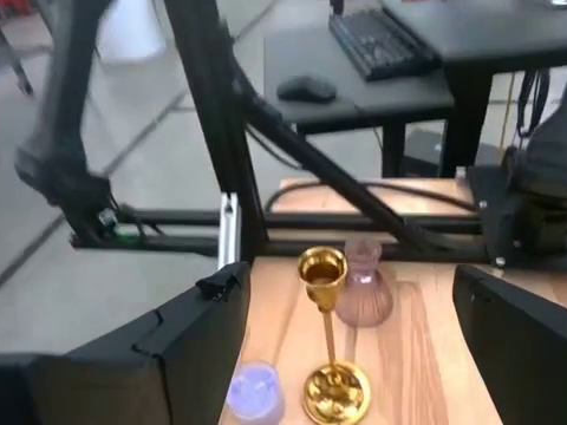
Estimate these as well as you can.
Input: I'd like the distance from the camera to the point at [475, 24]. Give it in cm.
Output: 76.9 centimeters.
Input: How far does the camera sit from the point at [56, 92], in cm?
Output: 51.8 centimeters.
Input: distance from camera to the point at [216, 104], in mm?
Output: 398 millimeters.
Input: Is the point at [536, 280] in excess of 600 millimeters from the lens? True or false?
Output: False.
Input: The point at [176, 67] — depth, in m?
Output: 3.781 meters.
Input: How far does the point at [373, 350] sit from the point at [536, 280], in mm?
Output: 218 millimeters.
